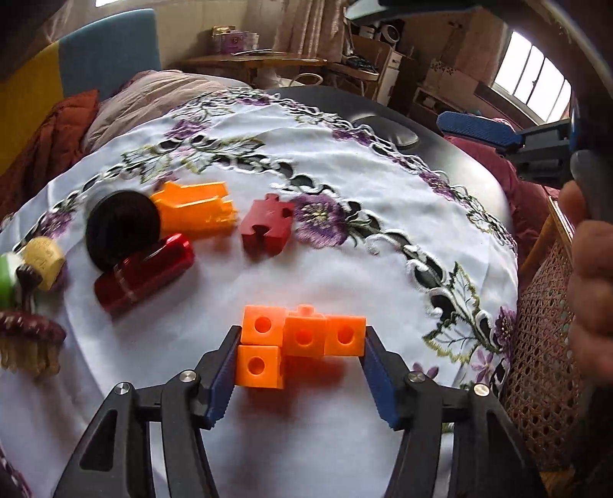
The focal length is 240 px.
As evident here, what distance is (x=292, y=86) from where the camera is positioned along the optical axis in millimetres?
412

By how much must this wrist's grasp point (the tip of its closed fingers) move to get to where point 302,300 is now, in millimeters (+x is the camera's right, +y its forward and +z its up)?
(1, 9, 15)

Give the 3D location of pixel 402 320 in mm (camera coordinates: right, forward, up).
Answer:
(65, 140, -34)

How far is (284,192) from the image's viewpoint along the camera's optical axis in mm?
193

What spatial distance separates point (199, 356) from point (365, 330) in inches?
3.42

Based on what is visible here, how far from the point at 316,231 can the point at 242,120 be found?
0.720ft

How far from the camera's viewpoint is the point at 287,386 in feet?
0.362

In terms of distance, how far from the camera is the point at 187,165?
200 mm

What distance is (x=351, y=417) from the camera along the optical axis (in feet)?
0.338

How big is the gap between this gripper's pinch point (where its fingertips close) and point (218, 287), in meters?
0.056

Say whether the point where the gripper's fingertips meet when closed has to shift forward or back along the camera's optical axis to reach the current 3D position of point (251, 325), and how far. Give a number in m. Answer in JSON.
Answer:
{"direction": "back", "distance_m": 0.028}

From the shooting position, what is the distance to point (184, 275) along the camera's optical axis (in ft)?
0.455

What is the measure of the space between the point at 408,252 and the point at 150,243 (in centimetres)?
19.0

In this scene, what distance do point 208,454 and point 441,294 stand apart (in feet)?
0.599

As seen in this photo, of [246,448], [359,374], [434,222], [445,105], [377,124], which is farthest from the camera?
[445,105]

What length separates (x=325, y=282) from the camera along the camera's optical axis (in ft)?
0.488

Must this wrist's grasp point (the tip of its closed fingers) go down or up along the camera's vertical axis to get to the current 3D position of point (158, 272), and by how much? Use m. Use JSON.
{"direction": "up", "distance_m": 0.032}

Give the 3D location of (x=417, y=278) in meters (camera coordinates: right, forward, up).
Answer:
(0.086, 0.160, -0.008)

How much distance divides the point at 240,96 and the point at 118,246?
0.367m

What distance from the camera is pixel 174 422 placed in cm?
4.8

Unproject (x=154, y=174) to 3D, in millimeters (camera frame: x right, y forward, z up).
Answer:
(-147, 190, 93)

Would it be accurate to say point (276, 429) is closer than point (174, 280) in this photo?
Yes

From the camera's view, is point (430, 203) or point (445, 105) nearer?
point (430, 203)

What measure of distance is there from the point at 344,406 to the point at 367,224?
136mm

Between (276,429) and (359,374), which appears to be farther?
(359,374)

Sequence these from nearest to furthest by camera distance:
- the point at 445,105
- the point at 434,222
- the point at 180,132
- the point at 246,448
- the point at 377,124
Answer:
the point at 246,448 < the point at 434,222 < the point at 180,132 < the point at 377,124 < the point at 445,105

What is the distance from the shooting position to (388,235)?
0.595 ft
